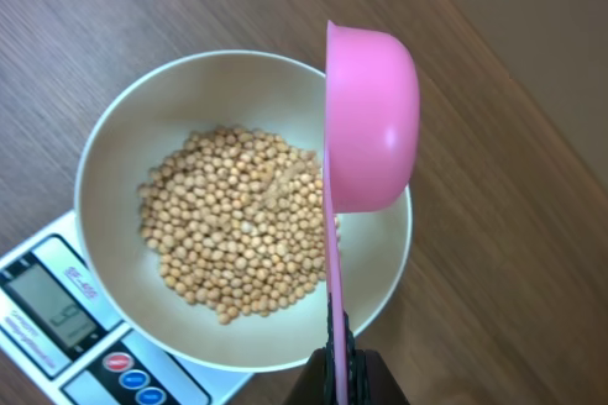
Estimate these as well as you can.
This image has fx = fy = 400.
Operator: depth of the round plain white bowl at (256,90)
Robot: 24.3 cm or so.
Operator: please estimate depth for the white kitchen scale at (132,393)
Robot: About 23.7 cm.
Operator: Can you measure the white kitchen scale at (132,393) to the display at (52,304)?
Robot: ~7.0 cm
